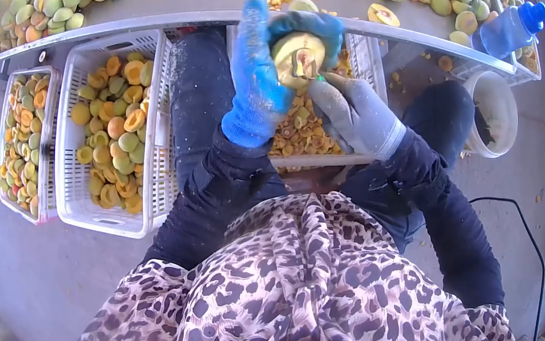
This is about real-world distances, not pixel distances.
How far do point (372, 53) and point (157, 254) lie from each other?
0.562 meters

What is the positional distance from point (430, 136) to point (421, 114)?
4.4 centimetres

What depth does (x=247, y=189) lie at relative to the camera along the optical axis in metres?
0.293

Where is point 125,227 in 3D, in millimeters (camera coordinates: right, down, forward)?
(-354, 151, 536)

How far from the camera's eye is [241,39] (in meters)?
0.193

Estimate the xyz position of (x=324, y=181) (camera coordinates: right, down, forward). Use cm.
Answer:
(15.2, 3.2, 73.1)

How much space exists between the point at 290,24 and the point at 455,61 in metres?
0.886

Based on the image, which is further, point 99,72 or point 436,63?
point 436,63

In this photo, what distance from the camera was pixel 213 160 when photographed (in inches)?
10.17

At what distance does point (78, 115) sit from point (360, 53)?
819 millimetres

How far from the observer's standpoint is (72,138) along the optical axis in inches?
22.29

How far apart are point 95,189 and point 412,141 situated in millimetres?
811

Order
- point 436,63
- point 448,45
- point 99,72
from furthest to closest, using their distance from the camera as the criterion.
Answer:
1. point 436,63
2. point 99,72
3. point 448,45

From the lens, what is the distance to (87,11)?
1.300 ft

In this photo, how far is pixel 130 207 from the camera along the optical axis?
0.663 metres

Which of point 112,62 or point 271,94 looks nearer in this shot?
point 271,94

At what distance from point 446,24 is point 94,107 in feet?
3.079

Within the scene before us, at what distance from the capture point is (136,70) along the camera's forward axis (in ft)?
1.916

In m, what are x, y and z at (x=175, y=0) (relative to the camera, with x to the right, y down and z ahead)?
(-0.194, -0.339, 0.397)

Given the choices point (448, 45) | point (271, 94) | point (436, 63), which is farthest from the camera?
point (436, 63)

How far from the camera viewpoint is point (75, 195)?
59.8cm

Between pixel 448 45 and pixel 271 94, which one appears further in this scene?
pixel 448 45

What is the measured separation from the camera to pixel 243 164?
264mm
